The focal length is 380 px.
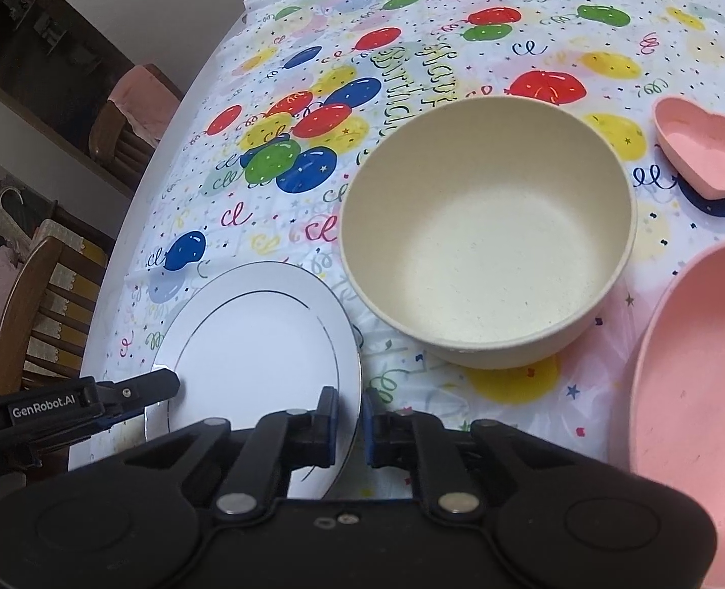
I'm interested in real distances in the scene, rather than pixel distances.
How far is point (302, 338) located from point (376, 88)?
0.202m

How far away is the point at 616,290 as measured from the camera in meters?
0.138

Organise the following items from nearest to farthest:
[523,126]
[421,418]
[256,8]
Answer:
[421,418], [523,126], [256,8]

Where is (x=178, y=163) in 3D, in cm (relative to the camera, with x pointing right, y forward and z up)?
(-20.0, 36.2, 14.5)

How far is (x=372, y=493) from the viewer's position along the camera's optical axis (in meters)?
0.144

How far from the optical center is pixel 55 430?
116 millimetres

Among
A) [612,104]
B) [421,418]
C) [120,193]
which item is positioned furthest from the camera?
[120,193]

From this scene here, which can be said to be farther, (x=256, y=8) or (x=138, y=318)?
(x=256, y=8)

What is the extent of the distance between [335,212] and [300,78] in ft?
0.636

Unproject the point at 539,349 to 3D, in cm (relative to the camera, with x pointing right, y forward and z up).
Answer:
(5.4, 10.6, -1.7)

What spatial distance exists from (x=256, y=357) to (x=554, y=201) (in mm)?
171

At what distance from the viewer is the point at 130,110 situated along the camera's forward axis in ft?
2.553

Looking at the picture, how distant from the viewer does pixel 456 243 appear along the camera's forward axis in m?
0.175

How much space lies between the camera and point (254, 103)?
13.43 inches

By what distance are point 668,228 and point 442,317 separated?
12.3cm

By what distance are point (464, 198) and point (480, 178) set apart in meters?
0.013

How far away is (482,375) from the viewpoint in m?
0.150

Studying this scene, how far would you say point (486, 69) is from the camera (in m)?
0.225

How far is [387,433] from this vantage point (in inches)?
3.74

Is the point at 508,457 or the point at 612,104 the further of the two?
the point at 612,104

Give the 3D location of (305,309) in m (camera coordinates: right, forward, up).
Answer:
(-0.029, 0.194, -0.008)

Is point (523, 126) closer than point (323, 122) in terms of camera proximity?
Yes

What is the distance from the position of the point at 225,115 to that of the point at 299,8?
0.226m
